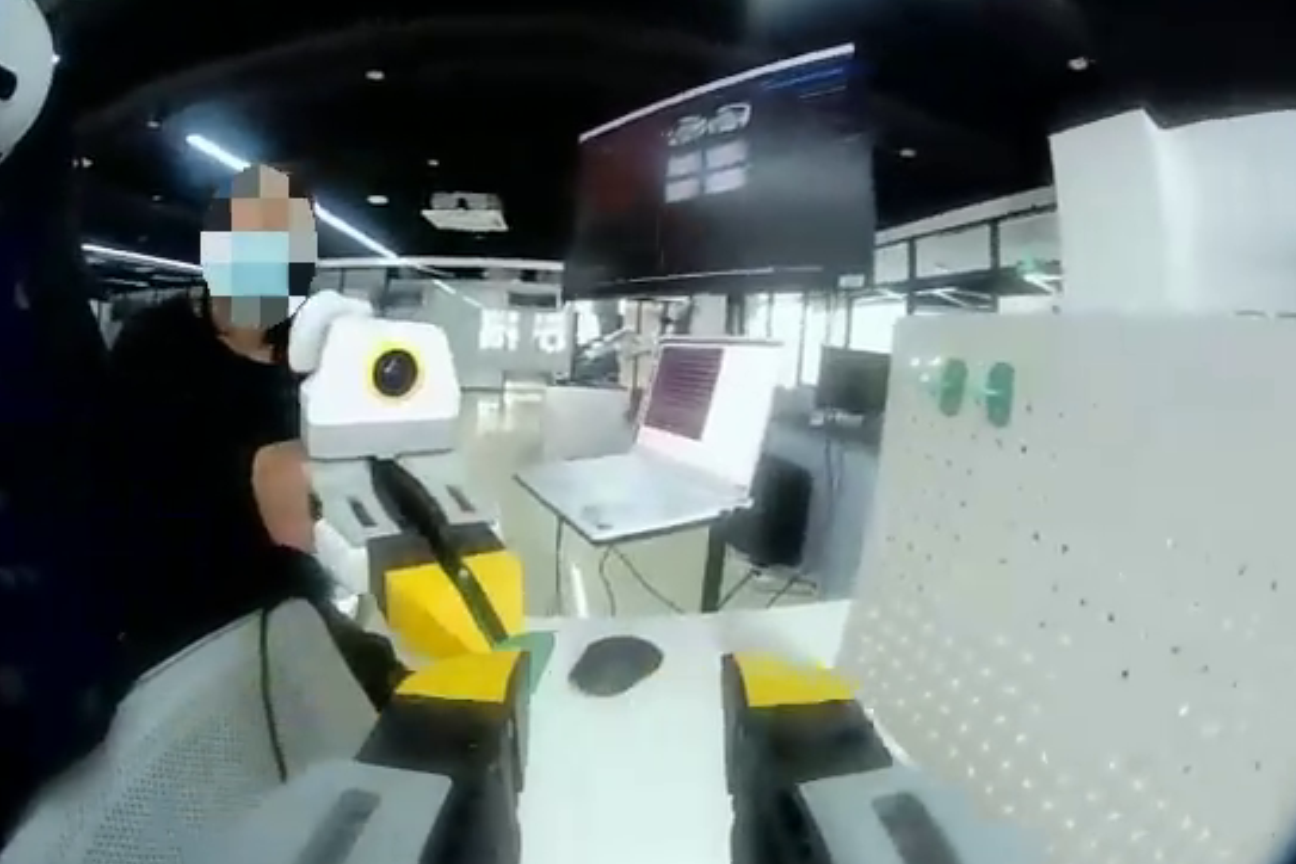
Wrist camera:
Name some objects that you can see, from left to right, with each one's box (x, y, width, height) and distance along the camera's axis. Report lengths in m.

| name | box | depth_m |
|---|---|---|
| silver laptop | [518, 339, 265, 205] | 0.824 |
| large black monitor | [563, 45, 313, 253] | 0.617 |
| black computer mouse | [568, 635, 96, 62] | 0.457 |
| large black monitor | [814, 346, 76, 72] | 2.694 |
| green plastic hook | [938, 358, 31, 60] | 0.326 |
| green plastic hook | [983, 363, 34, 64] | 0.277 |

